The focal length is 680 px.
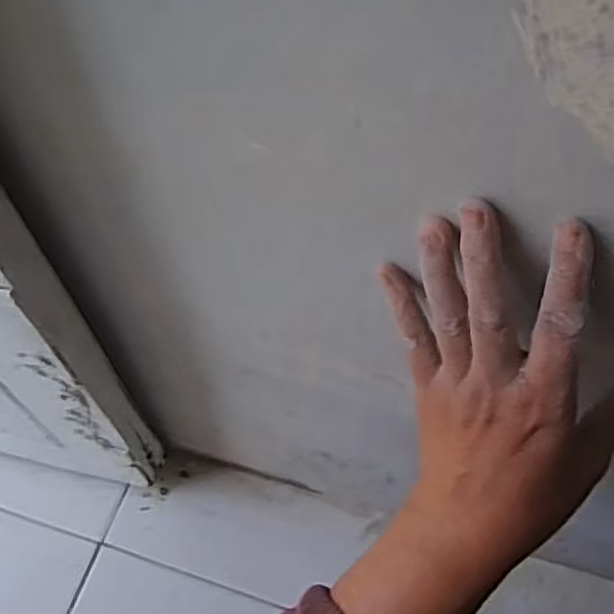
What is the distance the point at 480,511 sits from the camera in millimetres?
303

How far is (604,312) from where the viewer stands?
11.69 inches

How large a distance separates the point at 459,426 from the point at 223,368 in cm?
20.8

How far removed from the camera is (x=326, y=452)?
0.560 m

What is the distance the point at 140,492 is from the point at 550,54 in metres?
0.551

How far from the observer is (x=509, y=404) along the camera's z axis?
0.965 feet

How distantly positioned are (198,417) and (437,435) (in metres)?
0.287

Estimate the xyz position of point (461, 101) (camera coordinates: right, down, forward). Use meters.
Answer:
(0.050, -0.067, 0.227)

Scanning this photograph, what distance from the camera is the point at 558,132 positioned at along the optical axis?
22.8 centimetres

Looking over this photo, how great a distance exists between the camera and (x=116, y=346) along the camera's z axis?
48.4 centimetres

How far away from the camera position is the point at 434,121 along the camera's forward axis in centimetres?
23.7

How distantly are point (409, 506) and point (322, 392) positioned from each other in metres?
0.144

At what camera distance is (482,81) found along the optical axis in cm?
21.9

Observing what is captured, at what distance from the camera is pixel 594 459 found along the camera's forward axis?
31.4cm

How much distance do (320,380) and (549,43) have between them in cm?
27.6

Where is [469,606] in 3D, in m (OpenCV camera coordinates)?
(0.073, 0.137, 0.313)

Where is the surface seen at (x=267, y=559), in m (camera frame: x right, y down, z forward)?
(-0.037, 0.226, 0.604)
